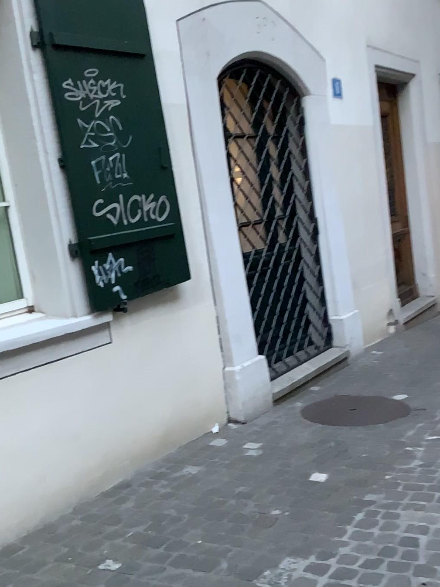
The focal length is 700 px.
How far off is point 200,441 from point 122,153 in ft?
5.75

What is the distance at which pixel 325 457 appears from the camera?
12.3ft

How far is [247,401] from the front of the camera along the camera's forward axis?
4.65 meters

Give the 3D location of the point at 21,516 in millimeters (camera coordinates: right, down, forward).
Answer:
(-889, 998, 3190)

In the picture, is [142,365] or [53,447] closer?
[53,447]

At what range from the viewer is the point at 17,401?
3.23 metres

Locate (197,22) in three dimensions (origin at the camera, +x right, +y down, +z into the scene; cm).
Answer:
(-14, -172, 441)

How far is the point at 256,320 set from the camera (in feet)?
15.8

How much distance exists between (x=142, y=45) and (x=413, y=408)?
9.07 feet

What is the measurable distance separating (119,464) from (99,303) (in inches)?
33.9

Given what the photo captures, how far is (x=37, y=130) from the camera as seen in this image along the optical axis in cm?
342

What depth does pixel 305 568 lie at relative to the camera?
8.49 feet

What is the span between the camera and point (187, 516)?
3.17 metres

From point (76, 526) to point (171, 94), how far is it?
2470mm

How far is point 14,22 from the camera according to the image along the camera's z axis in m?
3.36

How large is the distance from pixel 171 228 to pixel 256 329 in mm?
1143

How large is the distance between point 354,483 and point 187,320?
1464 millimetres

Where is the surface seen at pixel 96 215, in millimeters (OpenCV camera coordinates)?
(-633, -401, 3608)

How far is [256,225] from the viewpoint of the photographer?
4888mm
